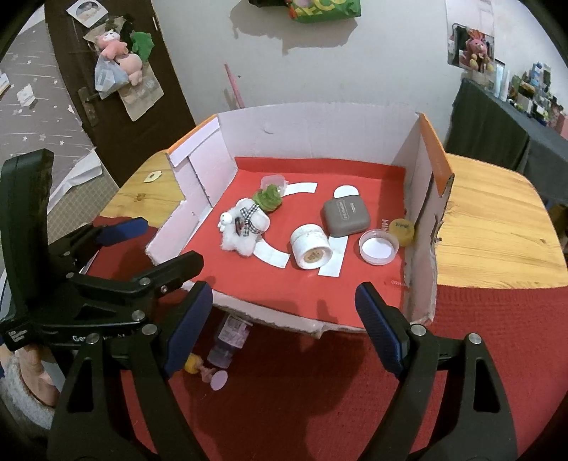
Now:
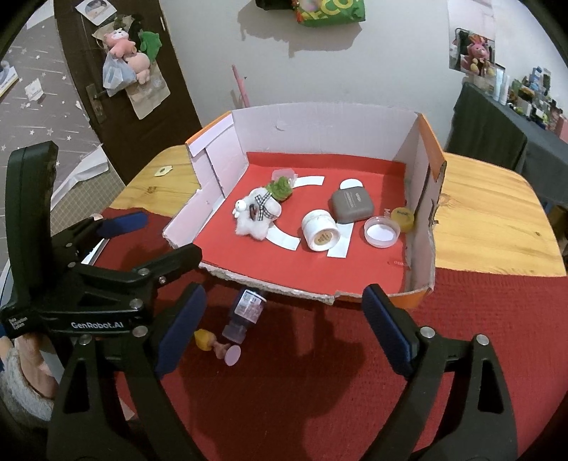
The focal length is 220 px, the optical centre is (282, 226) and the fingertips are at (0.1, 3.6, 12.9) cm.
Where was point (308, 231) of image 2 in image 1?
[297, 249]
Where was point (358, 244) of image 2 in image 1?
[353, 261]
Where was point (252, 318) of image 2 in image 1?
[237, 344]
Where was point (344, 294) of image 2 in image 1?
[334, 328]
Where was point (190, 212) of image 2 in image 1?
[175, 225]
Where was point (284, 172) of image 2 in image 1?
[273, 178]
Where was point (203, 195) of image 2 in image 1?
[188, 206]
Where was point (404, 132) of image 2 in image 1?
[404, 133]
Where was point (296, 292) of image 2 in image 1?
[283, 321]
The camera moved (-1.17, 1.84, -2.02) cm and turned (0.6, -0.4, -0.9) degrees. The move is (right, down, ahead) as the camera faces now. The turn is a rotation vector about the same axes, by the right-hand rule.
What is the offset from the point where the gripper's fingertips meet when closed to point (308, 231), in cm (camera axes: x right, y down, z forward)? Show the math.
In image 1: (297, 249)
Lens distortion: small
Corrected for the turn = (297, 249) rotated by (-0.6, 0.4, 0.9) degrees = (298, 252)
Shift in y = 252 - 231 = 21 px
Pixels from centre = 252 - 226 = 26 px
Depth = (focal length × move down - pixels from centre × move ahead) / shift = (220 × 1.84 - 26 × (-2.02)) / 21 = (404.8 - (-52.52)) / 21 = 457.32 / 21 = 21.8 cm
Right of the camera = (x - centre x) × depth / focal length = (308 - 282) × 21.8 / 220 = 2.6 cm
Down from the camera = (y - centre y) × depth / focal length = (231 - 226) × 21.8 / 220 = 0.5 cm
Offset = (right, down, depth) - fingertips = (2.6, 0.5, 21.8) - (0.1, 3.6, 12.9) = (2.5, -3.1, 8.9) cm
Between the fingers? no
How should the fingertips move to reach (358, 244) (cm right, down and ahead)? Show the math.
In image 1: (353, 261)
Lens distortion: small
Corrected for the turn = (353, 261) rotated by (-0.6, 0.4, 0.9) degrees = (354, 265)
Shift in y = 265 - 244 = 21 px
Pixels from centre = 265 - 226 = 39 px
Depth = (focal length × move down - pixels from centre × move ahead) / shift = (220 × 1.84 - 39 × (-2.02)) / 21 = (404.8 - (-78.78)) / 21 = 483.58 / 21 = 23.0 cm
Right of the camera ≈ 8.3 cm
Down from the camera ≈ 2.0 cm
Offset = (right, down, depth) - fingertips = (8.3, 2.0, 23.0) - (0.1, 3.6, 12.9) = (8.2, -1.6, 10.1) cm
Between the fingers? no
